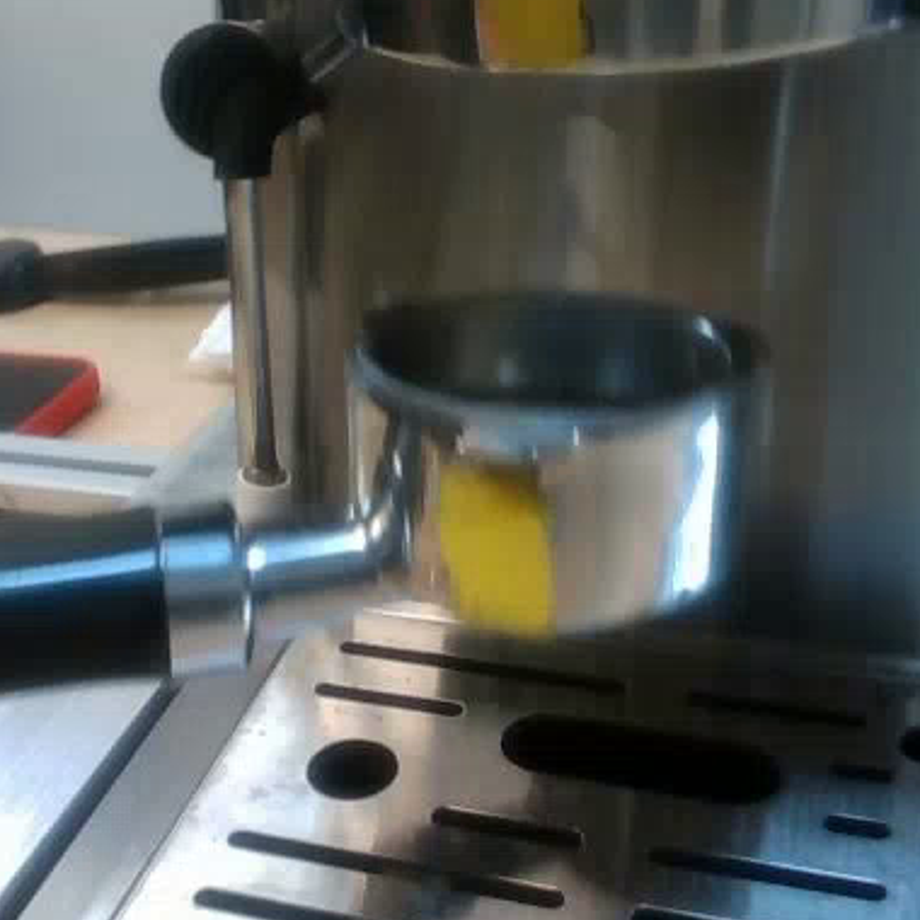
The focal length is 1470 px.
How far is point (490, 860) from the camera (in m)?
0.279
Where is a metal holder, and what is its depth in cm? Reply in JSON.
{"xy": [558, 470], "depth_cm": 20.6}
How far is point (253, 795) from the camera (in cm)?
30.0
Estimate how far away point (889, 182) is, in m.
0.279
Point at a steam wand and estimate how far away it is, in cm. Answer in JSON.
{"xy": [245, 301], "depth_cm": 32.1}
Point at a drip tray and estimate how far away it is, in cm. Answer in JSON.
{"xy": [606, 858], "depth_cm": 27.7}
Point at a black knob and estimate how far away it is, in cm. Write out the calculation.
Position in the image: (226, 88)
Edges: (187, 145), (280, 46)
Span in pixels = sqrt((280 - 187)^2 + (145 - 46)^2) = 136 px
True span: about 2.7 cm
Distance = focal length * true span / span in pixels = 1470 * 2.7 / 136 = 29.2 cm
